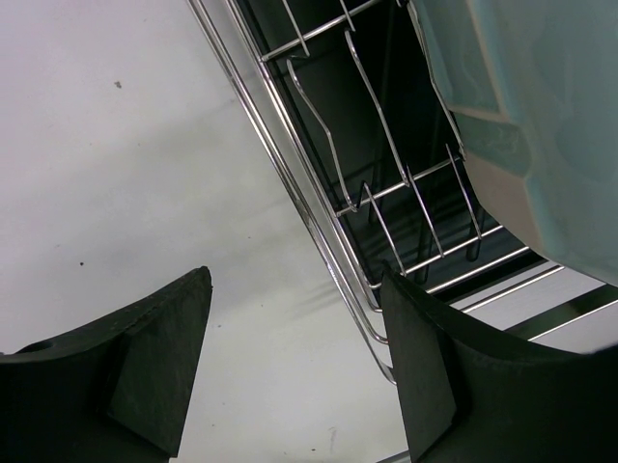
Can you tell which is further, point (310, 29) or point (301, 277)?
point (301, 277)

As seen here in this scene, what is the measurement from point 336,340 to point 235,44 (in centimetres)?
26.3

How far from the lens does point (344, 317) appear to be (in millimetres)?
347

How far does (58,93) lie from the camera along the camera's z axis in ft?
0.897

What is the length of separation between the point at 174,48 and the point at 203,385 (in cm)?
29.3

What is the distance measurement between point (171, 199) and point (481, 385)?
0.283m

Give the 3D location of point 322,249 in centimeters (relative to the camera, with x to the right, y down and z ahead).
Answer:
(0.8, 1.5, 32.4)

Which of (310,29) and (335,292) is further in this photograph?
(335,292)

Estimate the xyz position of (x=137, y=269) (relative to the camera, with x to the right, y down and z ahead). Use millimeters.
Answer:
(-148, 32, 319)

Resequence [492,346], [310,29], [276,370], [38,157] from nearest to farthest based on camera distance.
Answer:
[492,346] → [310,29] → [38,157] → [276,370]

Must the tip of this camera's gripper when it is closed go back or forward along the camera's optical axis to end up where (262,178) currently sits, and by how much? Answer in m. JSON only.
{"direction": "forward", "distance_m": 0.153}

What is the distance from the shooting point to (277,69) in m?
0.261

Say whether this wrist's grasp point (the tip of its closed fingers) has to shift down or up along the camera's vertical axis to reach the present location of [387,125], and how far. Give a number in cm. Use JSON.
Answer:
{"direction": "up", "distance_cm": 9.5}

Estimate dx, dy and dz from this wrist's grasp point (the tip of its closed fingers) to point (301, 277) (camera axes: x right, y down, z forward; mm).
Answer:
(-3, 21, 182)

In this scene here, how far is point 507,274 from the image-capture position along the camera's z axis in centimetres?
30.6

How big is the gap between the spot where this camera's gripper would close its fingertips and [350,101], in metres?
0.165

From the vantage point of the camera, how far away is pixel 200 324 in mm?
137

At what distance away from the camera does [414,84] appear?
0.873 ft

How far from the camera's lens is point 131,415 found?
8.5 centimetres

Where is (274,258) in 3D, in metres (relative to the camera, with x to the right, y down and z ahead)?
(-0.032, 0.023, 0.324)

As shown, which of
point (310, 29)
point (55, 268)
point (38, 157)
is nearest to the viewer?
point (310, 29)

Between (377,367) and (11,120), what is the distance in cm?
36.9

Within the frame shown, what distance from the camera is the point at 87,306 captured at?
32.6 centimetres

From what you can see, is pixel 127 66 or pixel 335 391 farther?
pixel 335 391

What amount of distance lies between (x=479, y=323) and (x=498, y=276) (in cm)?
24.3

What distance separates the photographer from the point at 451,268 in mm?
304

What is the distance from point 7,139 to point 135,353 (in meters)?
0.287
